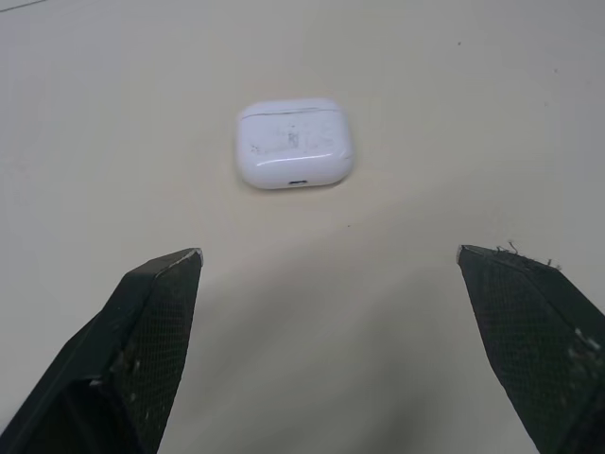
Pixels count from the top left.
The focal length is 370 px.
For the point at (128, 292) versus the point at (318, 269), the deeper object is the point at (318, 269).
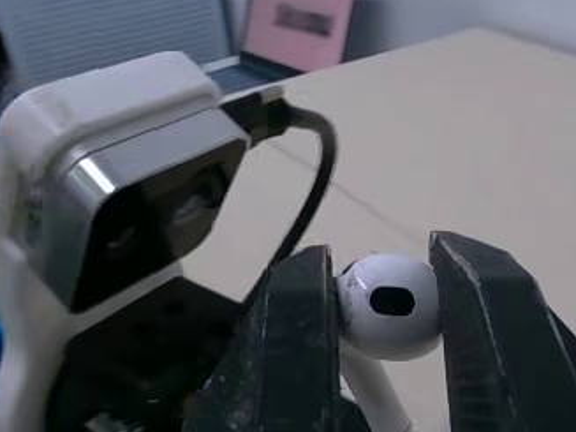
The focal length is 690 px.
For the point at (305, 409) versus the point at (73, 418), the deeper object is the point at (73, 418).
